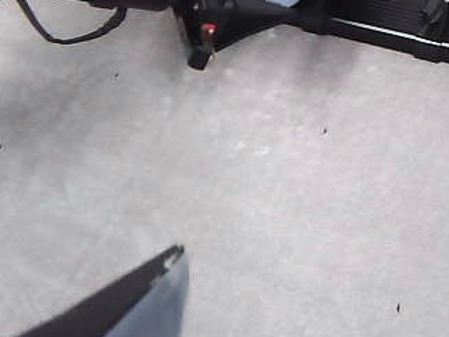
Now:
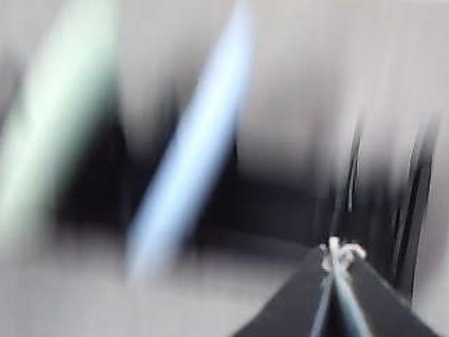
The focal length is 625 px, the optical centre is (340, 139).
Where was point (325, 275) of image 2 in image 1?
on the gripper
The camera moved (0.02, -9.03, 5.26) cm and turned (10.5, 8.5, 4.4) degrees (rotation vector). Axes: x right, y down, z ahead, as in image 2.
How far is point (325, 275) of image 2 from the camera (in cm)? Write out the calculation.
In image 1: it moves with the camera, so can't triangulate
Depth ≈ 11.3 cm
